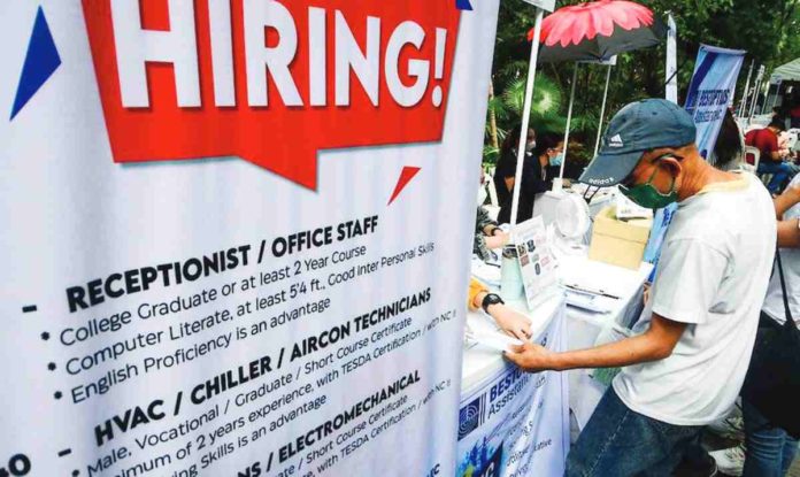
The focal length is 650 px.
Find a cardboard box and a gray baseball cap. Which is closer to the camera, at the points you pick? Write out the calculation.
Cardboard box: pixel (618, 239), depth ≈ 268.4 cm
Gray baseball cap: pixel (638, 138), depth ≈ 155.9 cm
Depths: 155.9 < 268.4
Closer: gray baseball cap
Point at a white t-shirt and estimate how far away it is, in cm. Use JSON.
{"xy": [706, 302], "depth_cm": 152.1}
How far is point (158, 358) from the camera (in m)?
1.027
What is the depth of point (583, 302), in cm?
230.5
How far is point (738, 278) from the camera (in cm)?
154.1
